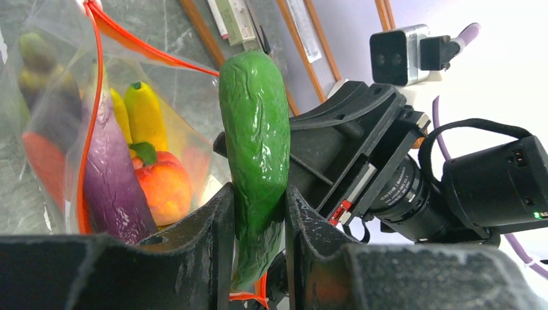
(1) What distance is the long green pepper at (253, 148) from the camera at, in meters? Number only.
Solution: 0.118
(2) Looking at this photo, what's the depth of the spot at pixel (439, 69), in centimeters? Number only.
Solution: 19.7
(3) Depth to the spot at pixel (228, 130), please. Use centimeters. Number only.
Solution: 11.9
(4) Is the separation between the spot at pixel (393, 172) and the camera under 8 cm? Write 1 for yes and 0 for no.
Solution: 0
